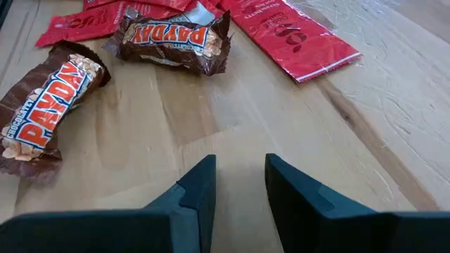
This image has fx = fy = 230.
Query: how much to nudge the hand left or right for the flat red packet at pixel (x=292, y=35)
(in cm) Reply in plain English.
Result: The left-right offset of the flat red packet at pixel (x=292, y=35) with respect to the end effector is 4 centimetres to the right.
Query: Estimate the vertical offset, in the tool frame, from the end-effector axis to the flat red packet at pixel (x=292, y=35). (in cm) Reply in plain English.
Result: In the gripper's frame, the flat red packet at pixel (x=292, y=35) sits relative to its pointing line, up or down, at 6 centimetres up.
Query: Along the tool's pointing axis, how far past the tip is the flat red packet at pixel (x=292, y=35) in cm? Reply in plain English.
Result: Along the gripper's pointing direction, the flat red packet at pixel (x=292, y=35) lies ahead of the fingertips by 7 centimetres.
